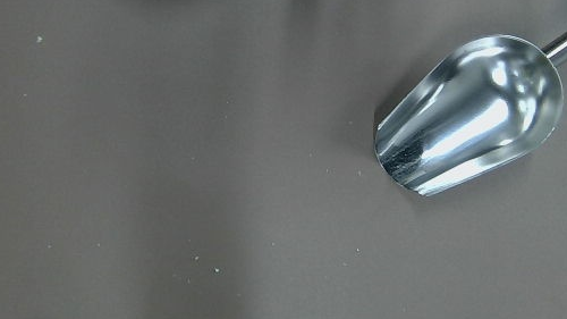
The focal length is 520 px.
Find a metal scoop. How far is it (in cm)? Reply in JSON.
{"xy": [489, 103], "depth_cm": 41.6}
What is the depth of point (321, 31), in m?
0.450
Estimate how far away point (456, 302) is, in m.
0.433
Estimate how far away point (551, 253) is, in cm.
43.5
